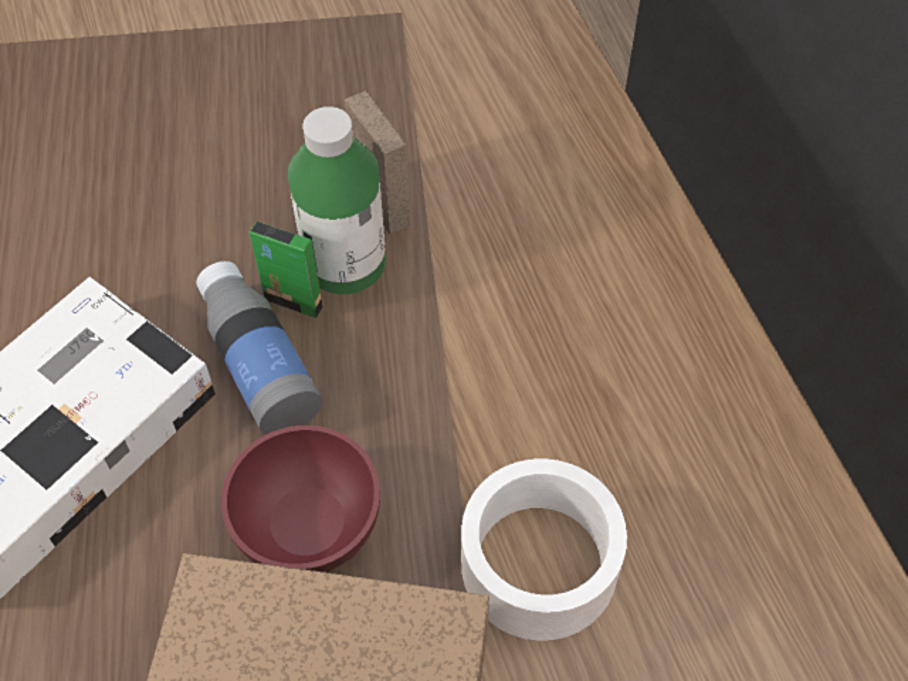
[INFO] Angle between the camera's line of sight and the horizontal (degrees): 57
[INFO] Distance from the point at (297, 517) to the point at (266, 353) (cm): 11
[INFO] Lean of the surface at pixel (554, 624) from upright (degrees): 0
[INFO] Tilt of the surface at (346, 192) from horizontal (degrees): 60
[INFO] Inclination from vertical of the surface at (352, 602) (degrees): 90
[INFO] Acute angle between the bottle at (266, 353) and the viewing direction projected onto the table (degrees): 28
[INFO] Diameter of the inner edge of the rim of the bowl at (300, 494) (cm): 9
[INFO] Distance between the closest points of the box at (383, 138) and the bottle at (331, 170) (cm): 1
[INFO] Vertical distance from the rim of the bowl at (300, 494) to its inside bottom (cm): 4
